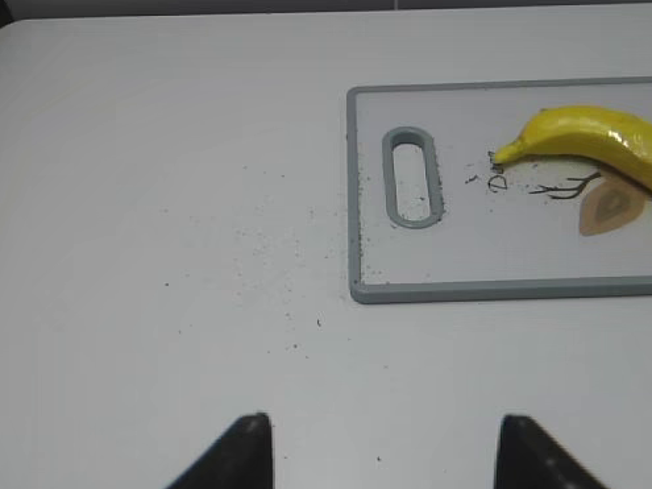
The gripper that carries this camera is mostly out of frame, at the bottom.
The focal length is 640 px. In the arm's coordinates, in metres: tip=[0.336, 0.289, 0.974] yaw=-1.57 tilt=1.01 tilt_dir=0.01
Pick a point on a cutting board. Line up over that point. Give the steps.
Cutting board: at (498, 239)
Going straight down, the gripper lands: below the picture
Error right in the picture ≈ 0.078 m
Error up in the picture ≈ 0.249 m
Picture right, in the arm's axes = (cos(yaw), sin(yaw)) = (cos(-1.57), sin(-1.57)) = (0.001, -1.000)
Picture up, in the arm's axes = (-sin(yaw), cos(yaw)) = (1.000, 0.001)
Move = error right × picture right + error up × picture up = 0.078 × (0.001, -1.000) + 0.249 × (1.000, 0.001) = (0.249, -0.078) m
Goal = tip + move = (0.336, 0.289) + (0.249, -0.078) = (0.585, 0.211) m
Length of the move = √(0.249² + (-0.078)²) = 0.261 m
Lined up to begin with (within 0.02 m)? 0.261 ≥ 0.02, so no
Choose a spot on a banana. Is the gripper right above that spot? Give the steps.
Banana: at (615, 139)
Going straight down, the gripper lands: below the picture
Error right in the picture ≈ 0.160 m
Error up in the picture ≈ 0.311 m
Picture right, in the arm's axes = (cos(yaw), sin(yaw)) = (cos(-1.57), sin(-1.57)) = (0.001, -1.000)
Picture up, in the arm's axes = (-sin(yaw), cos(yaw)) = (1.000, 0.001)
Move = error right × picture right + error up × picture up = 0.160 × (0.001, -1.000) + 0.311 × (1.000, 0.001) = (0.311, -0.160) m
Goal = tip + move = (0.336, 0.289) + (0.311, -0.160) = (0.647, 0.129) m
Length of the move = √(0.311² + (-0.160)²) = 0.350 m
Lined up (within 0.02 m)? 0.350 ≥ 0.02, so no
